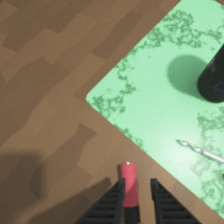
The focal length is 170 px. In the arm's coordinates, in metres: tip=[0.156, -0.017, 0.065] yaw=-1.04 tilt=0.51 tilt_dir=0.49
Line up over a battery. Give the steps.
Battery: pixel (131, 194)
Where the gripper would land: (137, 178)
Gap right in the image ≈ -0.007 m
Gap up in the image ≈ -0.016 m
Image right, in the arm's axes = (cos(yaw), sin(yaw)) = (cos(-1.04), sin(-1.04)) = (0.506, -0.862)
Image up, in the arm's axes = (-sin(yaw), cos(yaw)) = (0.862, 0.506)
Move = gap right * image right + gap up * image up = -0.007 * (0.506, -0.862) + (-0.016) * (0.862, 0.506) = (-0.017, -0.002) m
New position = tip + move = (0.156, -0.017) + (-0.017, -0.002) = (0.139, -0.019) m
Distance to move = sqrt((-0.017)^2 + (-0.002)^2) = 0.017 m
Already lined up (within 0.02 m)? 0.017 < 0.02, so yes
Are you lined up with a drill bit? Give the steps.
Drill bit: pixel (203, 151)
Where the gripper would land: (137, 178)
Gap right in the image ≈ 0.085 m
Gap up in the image ≈ 0.032 m
Image right, in the arm's axes = (cos(yaw), sin(yaw)) = (cos(-1.04), sin(-1.04)) = (0.506, -0.862)
Image up, in the arm's axes = (-sin(yaw), cos(yaw)) = (0.862, 0.506)
Move = gap right * image right + gap up * image up = 0.085 * (0.506, -0.862) + 0.032 * (0.862, 0.506) = (0.071, -0.057) m
New position = tip + move = (0.156, -0.017) + (0.071, -0.057) = (0.227, -0.074) m
Distance to move = sqrt(0.071^2 + (-0.057)^2) = 0.091 m
Lined up (within 0.02 m)? 0.091 >= 0.02, so no
